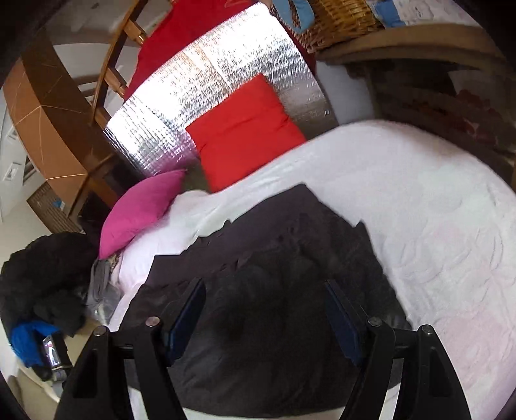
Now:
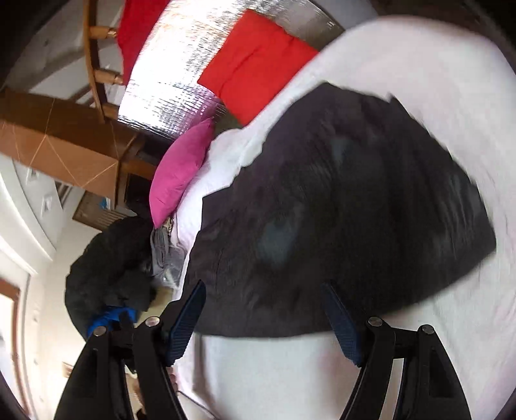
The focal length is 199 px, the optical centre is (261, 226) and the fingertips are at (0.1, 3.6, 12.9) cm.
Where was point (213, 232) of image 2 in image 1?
[158, 299]
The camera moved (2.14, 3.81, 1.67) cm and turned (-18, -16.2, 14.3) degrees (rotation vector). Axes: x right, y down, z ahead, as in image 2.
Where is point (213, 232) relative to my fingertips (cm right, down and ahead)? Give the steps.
Match in image 1: (158, 299)
Lens distortion: too large to triangulate
Estimated depth ≈ 33.9 cm
Right of the camera ≈ -8.4 cm
Down from the camera ≈ 1.1 cm
From the fingertips = (right, down, depth) − fingertips = (-8.4, 1.1, 33.9) − (0.1, 3.6, 12.9) = (-8.5, -2.5, 21.0) cm
If I closed now, would that point be between the fingertips? no
